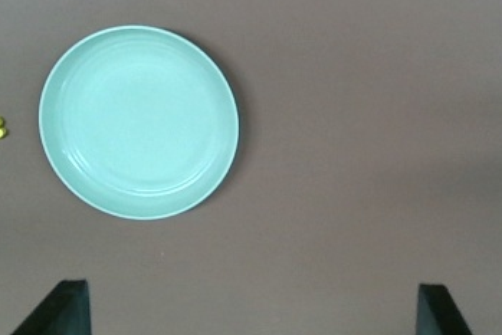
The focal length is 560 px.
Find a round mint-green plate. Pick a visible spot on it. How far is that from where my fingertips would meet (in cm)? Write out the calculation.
Where the fingertips would meet: pixel (258, 296), depth ≈ 16.4 cm
Round mint-green plate: pixel (137, 105), depth ≈ 57.1 cm
Ahead = object depth − fingertip depth = 57.1 − 16.4 = 40.7 cm
Right of the fingertips ≈ -15.1 cm
Down from the fingertips ≈ -4.8 cm
Straight-line distance = √(ahead² + right² + down²) = √(40.7² + (-15.1)² + (-4.8)²) = 43.7 cm
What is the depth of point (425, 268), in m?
0.612
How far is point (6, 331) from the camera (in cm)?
62.6
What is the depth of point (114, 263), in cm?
61.0
